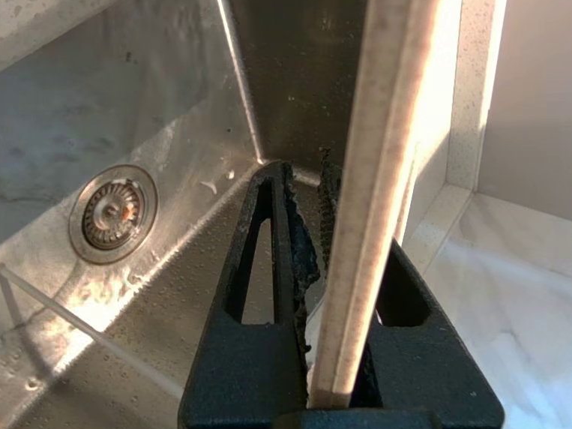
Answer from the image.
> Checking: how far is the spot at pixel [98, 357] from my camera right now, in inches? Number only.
21.0
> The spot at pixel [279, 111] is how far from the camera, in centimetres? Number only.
62.6
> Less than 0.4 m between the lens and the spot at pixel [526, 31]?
no
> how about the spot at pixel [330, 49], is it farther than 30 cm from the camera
yes
